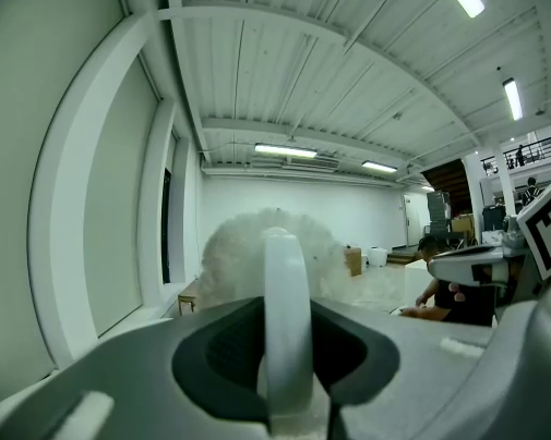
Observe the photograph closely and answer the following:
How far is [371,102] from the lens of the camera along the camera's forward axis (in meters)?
1.914

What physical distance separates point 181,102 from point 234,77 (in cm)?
70.8

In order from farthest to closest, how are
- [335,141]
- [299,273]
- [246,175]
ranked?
[246,175] > [335,141] > [299,273]

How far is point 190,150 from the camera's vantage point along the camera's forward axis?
236.7 centimetres

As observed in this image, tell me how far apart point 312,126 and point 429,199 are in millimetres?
3989

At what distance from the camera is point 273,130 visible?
2.434m

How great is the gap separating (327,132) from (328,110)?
0.553 m

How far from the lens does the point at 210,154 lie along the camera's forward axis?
10.230ft

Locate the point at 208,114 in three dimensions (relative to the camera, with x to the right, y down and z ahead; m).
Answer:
(-1.007, -1.584, 2.153)

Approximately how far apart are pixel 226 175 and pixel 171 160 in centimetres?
167.6

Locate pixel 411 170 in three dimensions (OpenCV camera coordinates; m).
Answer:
(3.946, -1.440, 3.871)

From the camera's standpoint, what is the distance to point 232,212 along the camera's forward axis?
3648 millimetres

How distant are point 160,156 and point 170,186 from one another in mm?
843

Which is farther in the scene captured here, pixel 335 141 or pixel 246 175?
pixel 246 175

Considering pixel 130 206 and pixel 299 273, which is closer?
pixel 299 273

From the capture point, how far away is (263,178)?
3945mm

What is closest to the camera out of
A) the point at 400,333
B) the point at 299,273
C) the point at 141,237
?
the point at 400,333

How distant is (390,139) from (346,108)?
4.839 ft

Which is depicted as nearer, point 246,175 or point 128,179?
point 128,179

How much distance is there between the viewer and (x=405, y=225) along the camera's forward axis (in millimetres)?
5010

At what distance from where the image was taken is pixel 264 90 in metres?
1.810

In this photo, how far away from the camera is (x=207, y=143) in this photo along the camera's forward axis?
286.4 cm

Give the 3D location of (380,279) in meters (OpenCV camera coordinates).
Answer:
(2.156, 1.237, 2.973)
